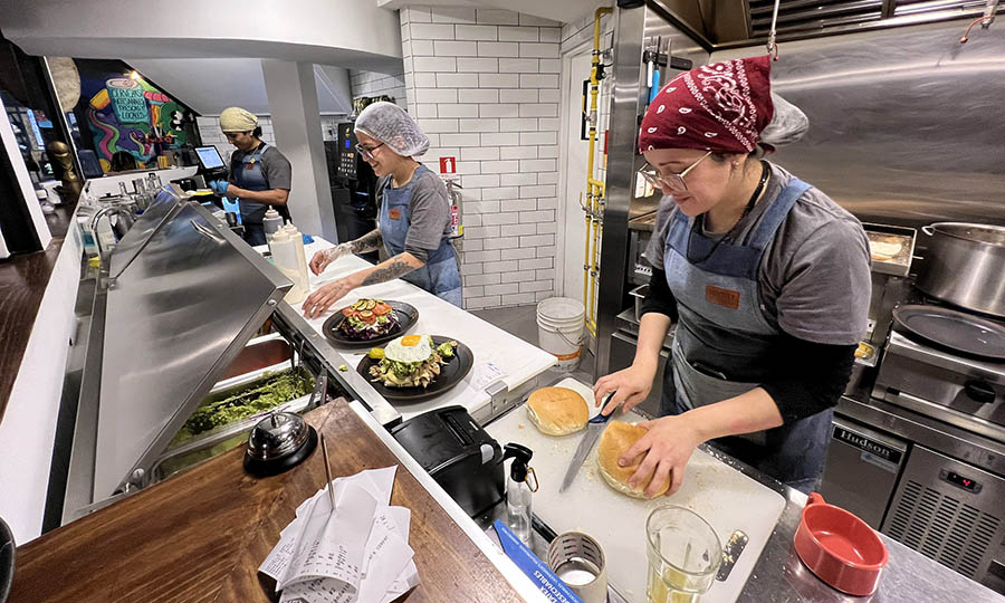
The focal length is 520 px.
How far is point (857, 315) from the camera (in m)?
0.826
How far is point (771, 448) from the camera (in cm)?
106.2
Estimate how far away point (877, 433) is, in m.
1.456
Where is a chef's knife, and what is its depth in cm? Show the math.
Pixel: (586, 444)
Endpoints: (560, 493), (613, 392)
Apparent size = √((613 - 560)² + (493 - 392)²) = 114 px
Real size ≈ 20.7 cm
Distance from the camera = focal length × real size / apparent size = 520 × 20.7 / 114 = 94.4 cm
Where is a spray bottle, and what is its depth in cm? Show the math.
Pixel: (519, 490)
Endpoints: (518, 444), (524, 543)
Apparent size = √((524 - 518)² + (543 - 444)²) = 99 px
Real size ≈ 14.6 cm
Distance from the camera = focal length × real size / apparent size = 520 × 14.6 / 99 = 76.7 cm
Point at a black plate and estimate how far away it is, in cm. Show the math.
Pixel: (436, 385)
Endpoints: (373, 388), (474, 363)
Apparent size = √((474 - 373)² + (388 - 363)²) = 104 px
Real size ≈ 22.3 cm
Distance from the camera = focal length × real size / apparent size = 520 × 22.3 / 104 = 111.5 cm
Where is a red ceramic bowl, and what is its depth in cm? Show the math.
Pixel: (840, 547)
Endpoints: (803, 508), (876, 587)
Apparent size = √((876 - 803)² + (587 - 508)²) = 108 px
Real size ≈ 14.5 cm
Distance from the camera = focal length × real size / apparent size = 520 × 14.5 / 108 = 69.8 cm
